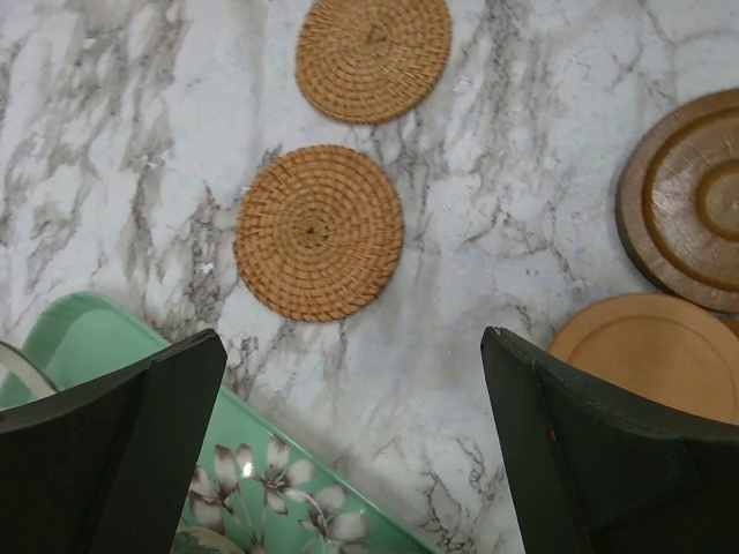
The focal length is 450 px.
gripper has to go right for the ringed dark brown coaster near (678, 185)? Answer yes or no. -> yes
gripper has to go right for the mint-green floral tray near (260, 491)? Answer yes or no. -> no
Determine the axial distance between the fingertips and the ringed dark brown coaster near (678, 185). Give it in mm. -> 96 millimeters in the pointing direction.
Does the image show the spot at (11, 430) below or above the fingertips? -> In the image, the spot at (11, 430) is below the fingertips.
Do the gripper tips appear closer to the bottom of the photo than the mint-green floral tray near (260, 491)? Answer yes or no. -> No.
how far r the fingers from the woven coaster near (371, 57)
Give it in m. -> Around 0.197 meters, I'd say.
